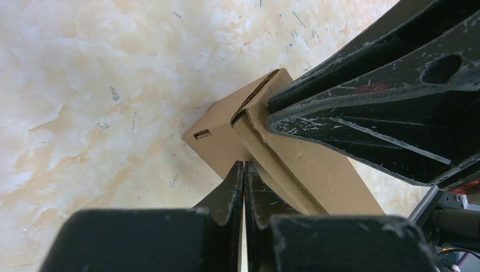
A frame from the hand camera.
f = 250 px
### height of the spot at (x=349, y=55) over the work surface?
It's 147 mm up.

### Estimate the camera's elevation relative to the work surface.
It's 207 mm up.

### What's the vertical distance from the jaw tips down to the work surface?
I'd estimate 78 mm.

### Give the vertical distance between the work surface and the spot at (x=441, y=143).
Its height is 165 mm.

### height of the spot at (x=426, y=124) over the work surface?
Its height is 163 mm.

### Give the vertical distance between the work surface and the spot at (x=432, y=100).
Its height is 170 mm.

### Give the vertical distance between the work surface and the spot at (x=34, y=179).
It's 0 mm up.

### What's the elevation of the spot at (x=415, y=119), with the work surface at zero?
Its height is 161 mm.

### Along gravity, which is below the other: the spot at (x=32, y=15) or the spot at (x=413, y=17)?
The spot at (x=32, y=15) is lower.

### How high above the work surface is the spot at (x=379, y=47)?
It's 157 mm up.

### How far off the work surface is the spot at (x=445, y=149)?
Its height is 166 mm.

